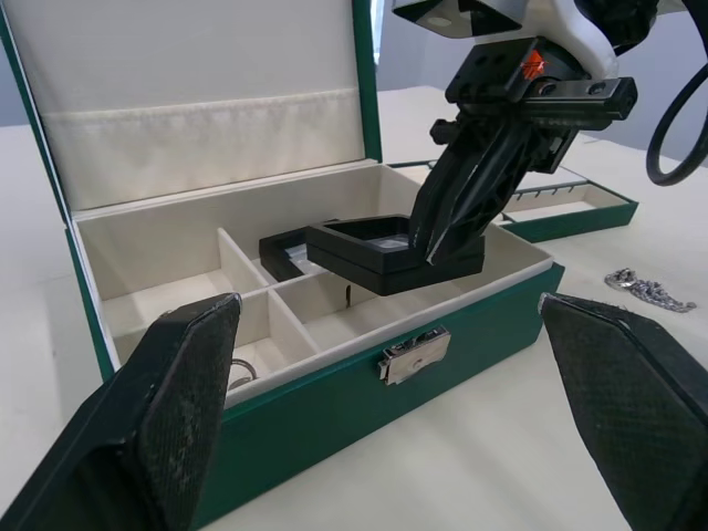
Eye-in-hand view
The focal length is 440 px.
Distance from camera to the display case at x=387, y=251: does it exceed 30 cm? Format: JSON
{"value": false}
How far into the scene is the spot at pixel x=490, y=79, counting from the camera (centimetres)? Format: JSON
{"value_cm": 17.9}
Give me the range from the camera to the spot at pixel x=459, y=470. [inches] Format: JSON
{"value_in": 7.7}
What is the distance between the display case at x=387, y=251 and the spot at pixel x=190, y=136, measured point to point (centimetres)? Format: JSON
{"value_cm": 17.5}
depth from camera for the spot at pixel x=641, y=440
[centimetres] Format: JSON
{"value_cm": 6.8}
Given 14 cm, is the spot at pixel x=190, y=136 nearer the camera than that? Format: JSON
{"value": false}
